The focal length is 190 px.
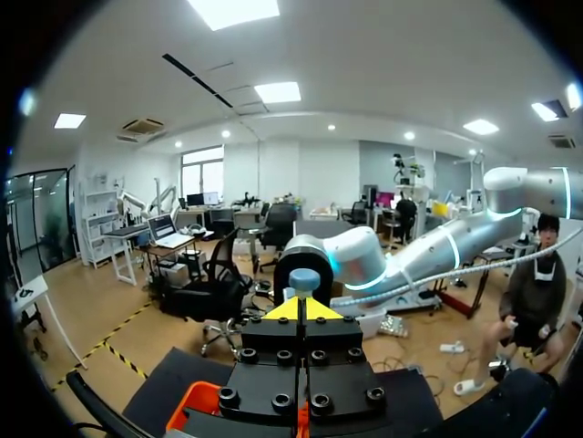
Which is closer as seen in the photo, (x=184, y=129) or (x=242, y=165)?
(x=184, y=129)

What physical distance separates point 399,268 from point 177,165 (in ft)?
22.00

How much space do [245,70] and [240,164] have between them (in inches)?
131.76

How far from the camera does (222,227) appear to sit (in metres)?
4.80

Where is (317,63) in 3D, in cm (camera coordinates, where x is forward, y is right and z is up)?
(157.1, 17.8, 183.9)

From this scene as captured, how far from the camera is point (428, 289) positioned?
5.953 feet

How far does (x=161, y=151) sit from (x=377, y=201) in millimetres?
6090

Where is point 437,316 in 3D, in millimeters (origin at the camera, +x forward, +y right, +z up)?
(1508, 1431, -923)

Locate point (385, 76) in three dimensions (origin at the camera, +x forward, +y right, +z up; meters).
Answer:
(1.654, 1.033, 1.864)

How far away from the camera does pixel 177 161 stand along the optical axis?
16.684 feet

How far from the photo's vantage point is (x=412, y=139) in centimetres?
382.8

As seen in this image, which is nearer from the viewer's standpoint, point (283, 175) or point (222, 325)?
point (222, 325)

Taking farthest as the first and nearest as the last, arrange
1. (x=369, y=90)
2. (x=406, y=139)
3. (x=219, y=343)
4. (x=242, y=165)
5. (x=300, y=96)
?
(x=242, y=165) → (x=406, y=139) → (x=300, y=96) → (x=369, y=90) → (x=219, y=343)

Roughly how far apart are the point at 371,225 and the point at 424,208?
2832mm

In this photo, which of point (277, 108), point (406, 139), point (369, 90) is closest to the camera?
point (369, 90)

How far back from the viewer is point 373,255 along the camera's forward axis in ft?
1.09

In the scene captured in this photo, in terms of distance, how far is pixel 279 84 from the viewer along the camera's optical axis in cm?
200.7

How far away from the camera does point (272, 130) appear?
3850mm

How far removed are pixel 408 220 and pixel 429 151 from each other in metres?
2.55

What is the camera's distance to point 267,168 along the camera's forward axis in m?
4.75

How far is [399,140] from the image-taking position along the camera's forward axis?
4.20 metres

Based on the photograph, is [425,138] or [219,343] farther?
[425,138]

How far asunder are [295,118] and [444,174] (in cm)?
460.9
